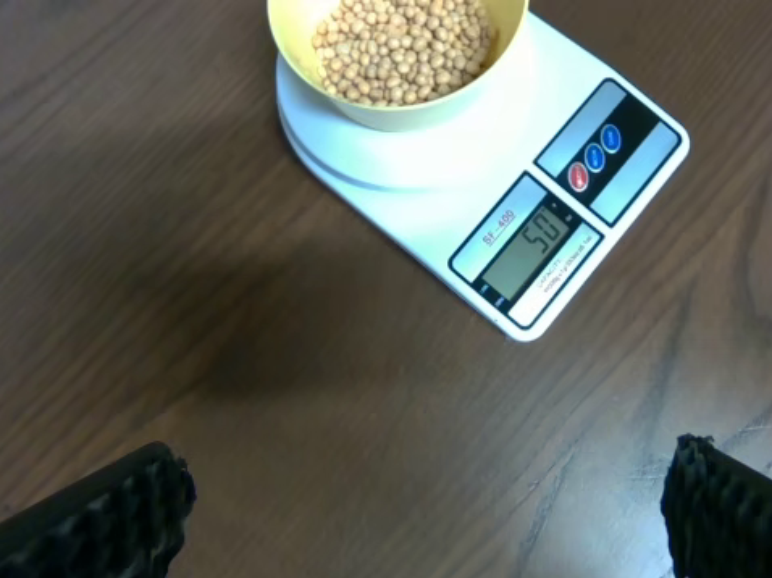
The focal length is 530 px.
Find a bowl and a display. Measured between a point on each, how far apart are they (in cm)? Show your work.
Bowl: at (396, 115), depth ≈ 23.4 cm
Display: at (540, 236), depth ≈ 27.7 cm
Offset across the image ≈ 8.8 cm
Depth offset = 27.7 - 23.4 = 4.3 cm
Straight-line distance = sqrt(offset across the image^2 + depth offset^2) = sqrt(8.8^2 + 4.3^2) = 9.8 cm
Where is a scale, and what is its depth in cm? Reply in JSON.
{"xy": [507, 192], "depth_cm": 27.9}
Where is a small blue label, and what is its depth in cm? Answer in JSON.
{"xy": [611, 134], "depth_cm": 28.6}
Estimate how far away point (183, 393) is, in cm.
28.8
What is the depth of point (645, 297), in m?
0.29
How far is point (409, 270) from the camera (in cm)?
29.5
